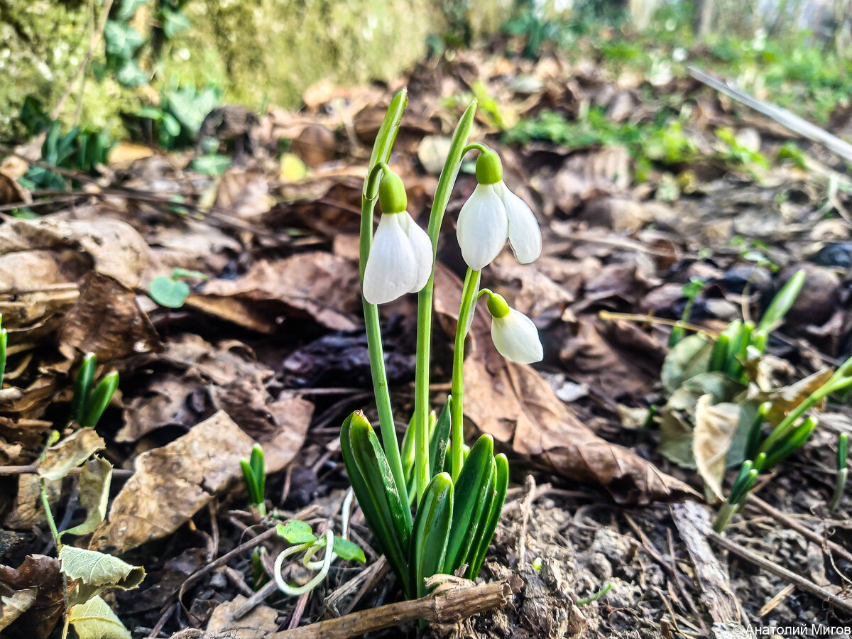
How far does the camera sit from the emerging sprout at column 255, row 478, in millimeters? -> about 208 millimeters
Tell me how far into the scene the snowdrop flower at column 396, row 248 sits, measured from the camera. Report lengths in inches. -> about 5.6 inches
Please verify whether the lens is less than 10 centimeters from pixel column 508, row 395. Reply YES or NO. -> NO
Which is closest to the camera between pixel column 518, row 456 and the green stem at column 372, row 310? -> the green stem at column 372, row 310
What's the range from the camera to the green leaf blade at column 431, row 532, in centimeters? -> about 16.9 centimeters
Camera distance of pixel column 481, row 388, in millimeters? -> about 252 millimeters
